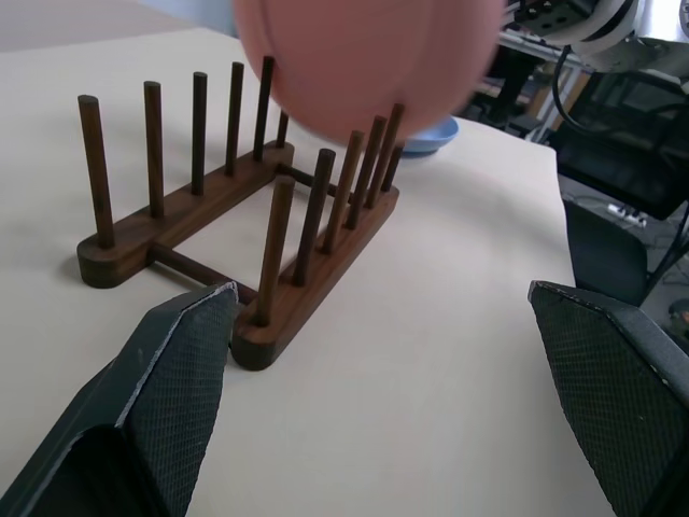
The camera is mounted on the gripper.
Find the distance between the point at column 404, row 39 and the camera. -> I'd say 10.1 in.
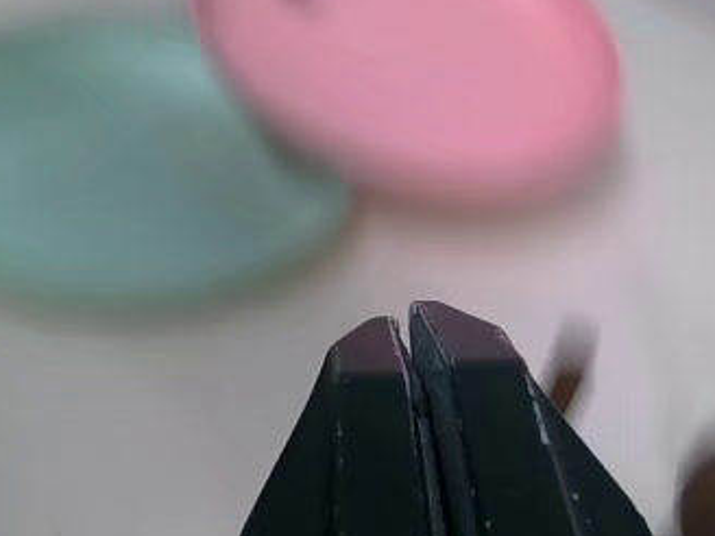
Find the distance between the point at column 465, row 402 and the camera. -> I'd say 2.9 in.
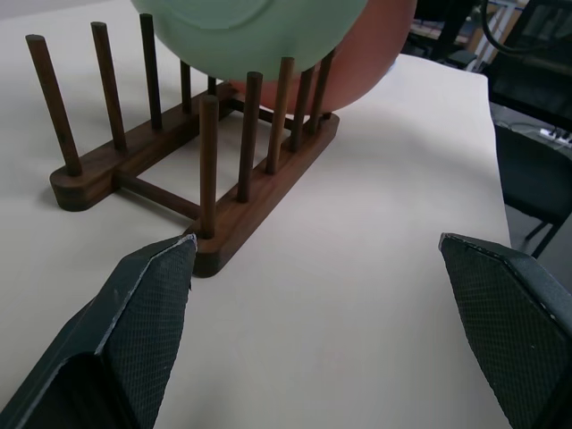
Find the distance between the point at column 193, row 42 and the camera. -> I'd say 8.6 in.
